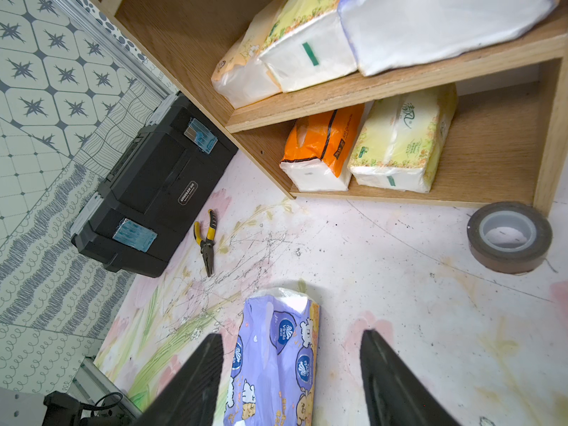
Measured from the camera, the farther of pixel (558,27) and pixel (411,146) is pixel (411,146).
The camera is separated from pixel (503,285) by 0.211 m.
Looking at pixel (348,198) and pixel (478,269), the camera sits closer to pixel (478,269).
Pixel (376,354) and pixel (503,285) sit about 0.215 m from each other.
